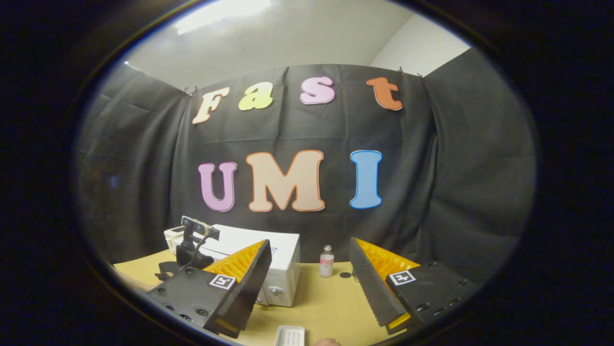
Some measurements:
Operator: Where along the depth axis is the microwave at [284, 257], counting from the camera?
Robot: 38.4 cm.
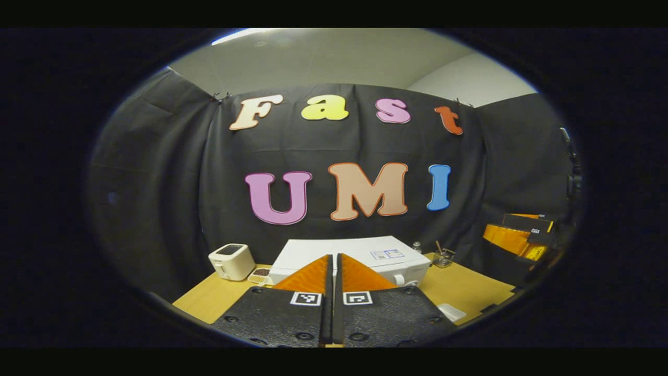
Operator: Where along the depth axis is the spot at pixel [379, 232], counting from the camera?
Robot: 62.7 cm.
